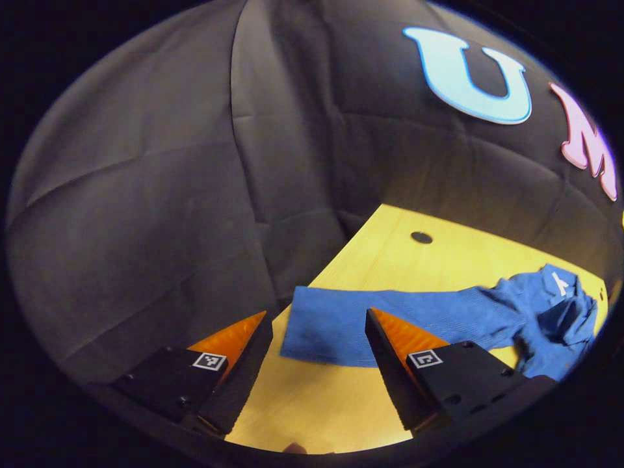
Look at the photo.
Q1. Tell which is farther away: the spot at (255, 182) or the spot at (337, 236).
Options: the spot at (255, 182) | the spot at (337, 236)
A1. the spot at (337, 236)

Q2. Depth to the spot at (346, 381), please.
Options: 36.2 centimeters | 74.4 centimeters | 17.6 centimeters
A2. 17.6 centimeters

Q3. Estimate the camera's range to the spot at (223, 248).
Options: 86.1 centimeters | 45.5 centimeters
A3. 45.5 centimeters

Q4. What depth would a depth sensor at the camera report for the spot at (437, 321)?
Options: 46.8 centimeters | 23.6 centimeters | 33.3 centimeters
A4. 23.6 centimeters

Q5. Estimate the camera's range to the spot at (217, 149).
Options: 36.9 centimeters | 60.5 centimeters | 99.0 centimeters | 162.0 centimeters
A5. 36.9 centimeters

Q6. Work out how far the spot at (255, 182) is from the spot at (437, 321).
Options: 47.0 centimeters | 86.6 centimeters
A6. 47.0 centimeters

